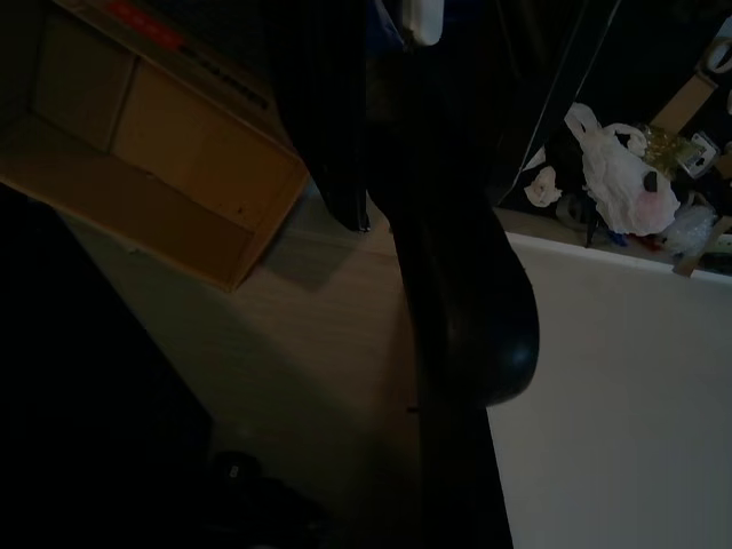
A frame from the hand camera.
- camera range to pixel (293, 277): 0.85 m
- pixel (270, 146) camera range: 0.71 m
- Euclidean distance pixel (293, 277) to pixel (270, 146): 0.25 m
